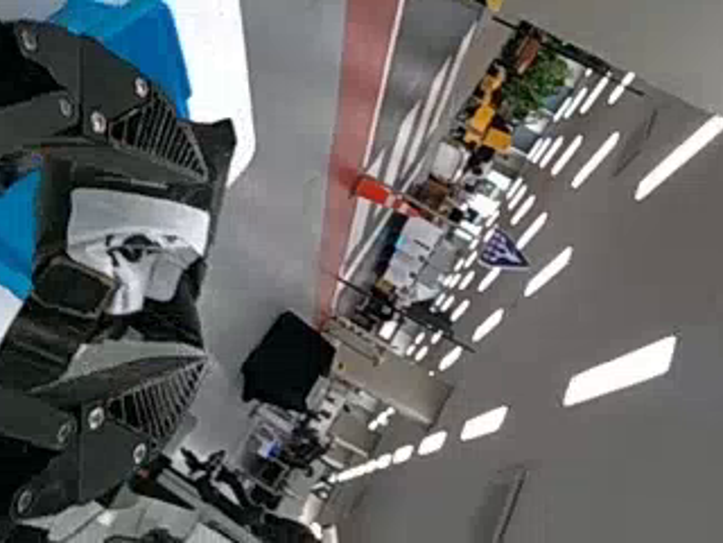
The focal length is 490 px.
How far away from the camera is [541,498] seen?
348.5 cm

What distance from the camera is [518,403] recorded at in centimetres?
479.6

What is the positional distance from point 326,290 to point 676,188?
4086mm

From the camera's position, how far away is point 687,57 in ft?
6.71

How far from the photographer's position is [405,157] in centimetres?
680.7

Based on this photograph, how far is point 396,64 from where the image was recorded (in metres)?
4.21

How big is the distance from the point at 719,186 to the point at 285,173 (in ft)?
10.36

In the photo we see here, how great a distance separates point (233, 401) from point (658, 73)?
454.8 cm

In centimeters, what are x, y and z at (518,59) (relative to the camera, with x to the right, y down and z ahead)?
(319.4, -431.5, 986.9)

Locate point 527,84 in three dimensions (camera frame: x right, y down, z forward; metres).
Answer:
(3.465, -3.905, 10.128)

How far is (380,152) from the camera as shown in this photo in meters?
5.46

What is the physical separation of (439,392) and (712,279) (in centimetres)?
506.7

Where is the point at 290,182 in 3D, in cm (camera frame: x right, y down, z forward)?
(-50.5, -63.2, 346.4)

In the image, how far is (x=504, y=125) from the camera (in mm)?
10321

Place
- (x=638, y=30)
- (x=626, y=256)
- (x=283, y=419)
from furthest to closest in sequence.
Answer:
(x=283, y=419) → (x=626, y=256) → (x=638, y=30)

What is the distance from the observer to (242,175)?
9.134 feet

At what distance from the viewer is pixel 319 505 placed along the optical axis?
8.38 metres

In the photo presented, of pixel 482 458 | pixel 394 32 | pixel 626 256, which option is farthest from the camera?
pixel 482 458

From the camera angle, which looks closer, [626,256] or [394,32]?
[394,32]

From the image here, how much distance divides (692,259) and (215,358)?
11.833 ft

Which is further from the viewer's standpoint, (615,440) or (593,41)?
(615,440)

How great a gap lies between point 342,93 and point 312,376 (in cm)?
260.8

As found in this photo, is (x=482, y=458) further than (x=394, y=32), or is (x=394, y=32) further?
(x=482, y=458)
